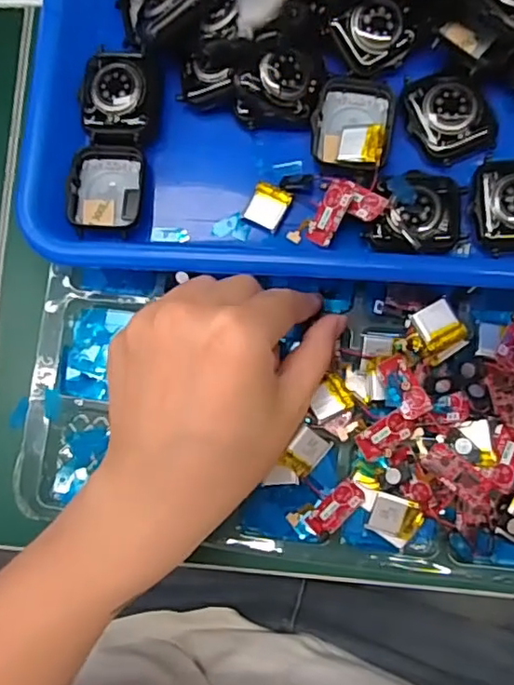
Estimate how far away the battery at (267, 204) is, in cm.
28.1
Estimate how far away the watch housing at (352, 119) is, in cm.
27.7
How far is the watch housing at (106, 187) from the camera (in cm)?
28.5
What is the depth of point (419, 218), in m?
0.264
